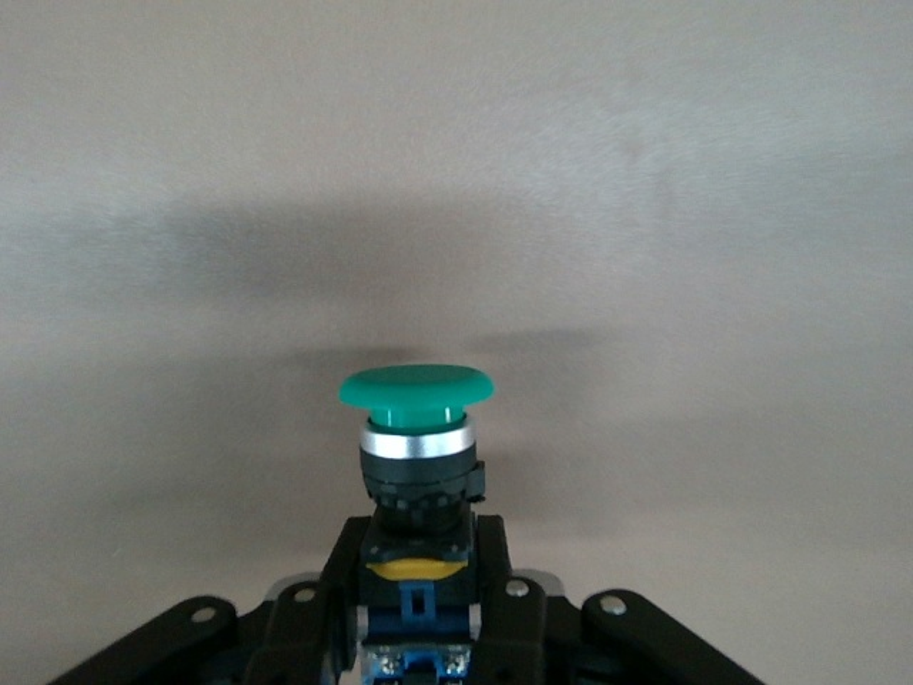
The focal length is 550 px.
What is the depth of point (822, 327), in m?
0.184
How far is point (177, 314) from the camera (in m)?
0.183
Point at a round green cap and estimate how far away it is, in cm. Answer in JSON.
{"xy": [414, 398], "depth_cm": 12.4}
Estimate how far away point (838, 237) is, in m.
0.177
